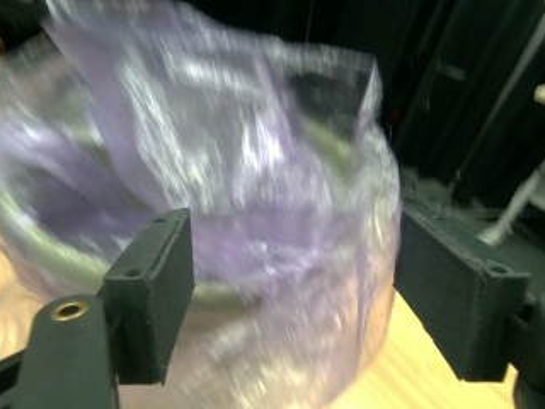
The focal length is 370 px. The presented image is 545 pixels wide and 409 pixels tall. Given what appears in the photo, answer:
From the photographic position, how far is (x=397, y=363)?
36.9 cm

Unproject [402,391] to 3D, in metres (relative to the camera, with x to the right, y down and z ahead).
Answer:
(0.120, 0.173, 0.345)

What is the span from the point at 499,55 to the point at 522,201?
0.724m

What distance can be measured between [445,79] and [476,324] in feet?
5.562

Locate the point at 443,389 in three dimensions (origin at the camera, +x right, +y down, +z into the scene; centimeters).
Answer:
(16.4, 17.7, 35.7)

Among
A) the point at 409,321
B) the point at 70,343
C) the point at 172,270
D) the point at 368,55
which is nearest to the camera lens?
the point at 70,343

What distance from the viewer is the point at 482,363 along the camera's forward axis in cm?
7.3

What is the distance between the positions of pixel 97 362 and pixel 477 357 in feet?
0.223

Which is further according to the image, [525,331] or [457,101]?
[457,101]

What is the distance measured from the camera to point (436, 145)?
83.82 inches

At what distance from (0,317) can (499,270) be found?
0.377 m

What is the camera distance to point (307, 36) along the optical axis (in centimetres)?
151.8

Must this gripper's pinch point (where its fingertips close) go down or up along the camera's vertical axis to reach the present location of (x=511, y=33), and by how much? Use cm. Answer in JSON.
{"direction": "up", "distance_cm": 81.6}

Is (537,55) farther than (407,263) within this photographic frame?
Yes

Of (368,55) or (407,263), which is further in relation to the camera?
(368,55)

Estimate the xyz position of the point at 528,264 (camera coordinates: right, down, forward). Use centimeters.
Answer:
(118.3, 28.0, 173.5)

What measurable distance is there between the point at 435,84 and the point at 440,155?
0.761 m

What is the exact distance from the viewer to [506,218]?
1781 mm

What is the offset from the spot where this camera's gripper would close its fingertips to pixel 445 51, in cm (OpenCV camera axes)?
(66.3, -59.8, 133.5)

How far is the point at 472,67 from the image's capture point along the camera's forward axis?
1.851m

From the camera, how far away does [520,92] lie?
175.5 centimetres

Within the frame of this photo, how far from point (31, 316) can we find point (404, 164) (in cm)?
215.1

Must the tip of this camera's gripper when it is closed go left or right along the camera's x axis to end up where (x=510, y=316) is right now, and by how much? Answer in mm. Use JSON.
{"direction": "right", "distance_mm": 38}

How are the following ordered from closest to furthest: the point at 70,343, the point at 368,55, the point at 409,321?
1. the point at 70,343
2. the point at 409,321
3. the point at 368,55

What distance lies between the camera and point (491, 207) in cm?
199.5

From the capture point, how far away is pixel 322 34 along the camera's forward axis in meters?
1.515

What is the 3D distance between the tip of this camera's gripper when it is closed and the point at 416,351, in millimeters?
341
